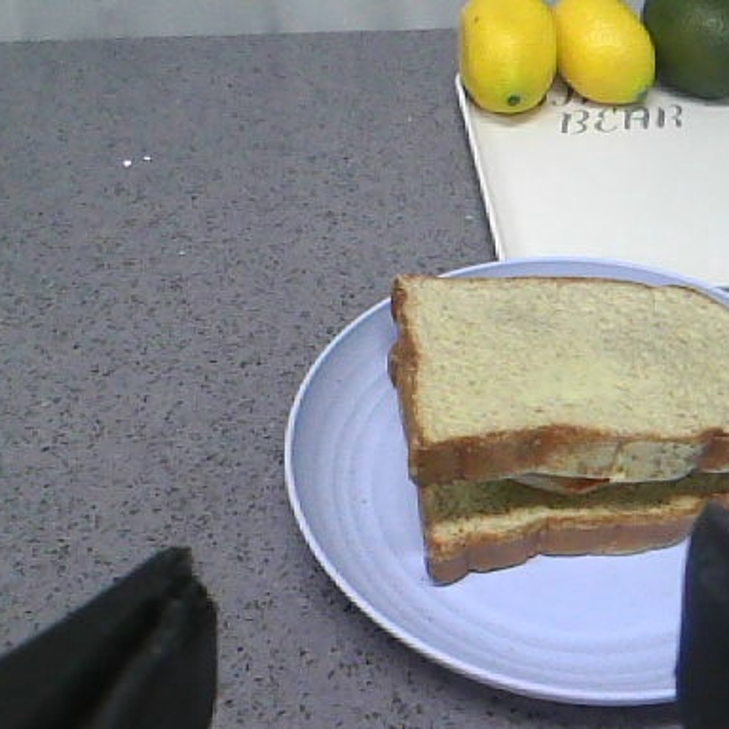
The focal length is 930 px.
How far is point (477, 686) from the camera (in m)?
0.315
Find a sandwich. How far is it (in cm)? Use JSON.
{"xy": [581, 412], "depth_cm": 32.1}
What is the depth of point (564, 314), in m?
0.370
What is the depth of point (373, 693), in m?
0.313
